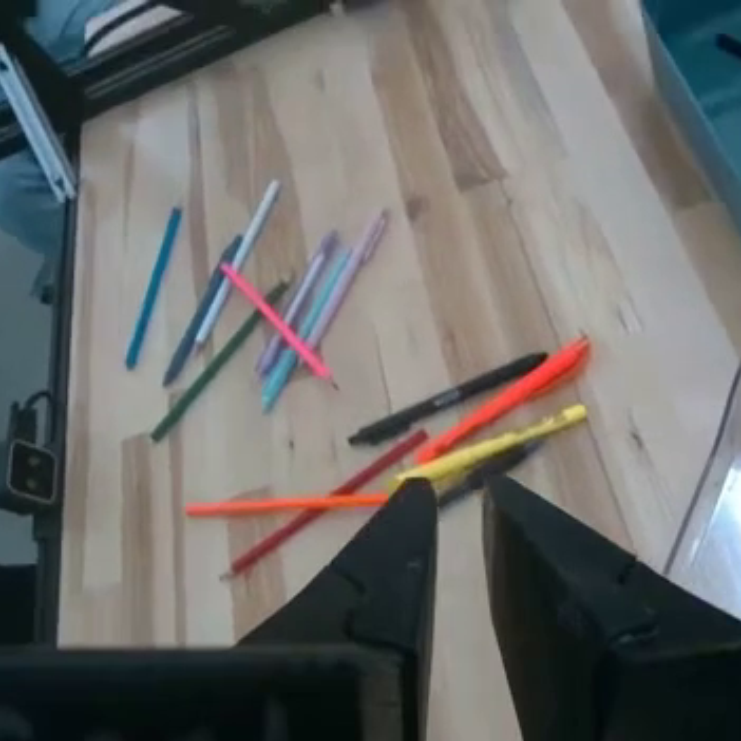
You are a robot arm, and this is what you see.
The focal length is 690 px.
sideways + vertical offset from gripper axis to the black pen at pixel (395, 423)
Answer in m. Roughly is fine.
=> Left: 0.01 meters, down: 0.13 meters.
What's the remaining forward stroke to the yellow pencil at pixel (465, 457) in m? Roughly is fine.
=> About 0.29 meters.
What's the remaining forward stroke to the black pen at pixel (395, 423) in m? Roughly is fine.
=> About 0.33 meters.
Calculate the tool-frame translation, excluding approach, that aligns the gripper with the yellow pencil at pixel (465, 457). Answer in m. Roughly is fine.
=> Right: 0.04 meters, down: 0.14 meters.
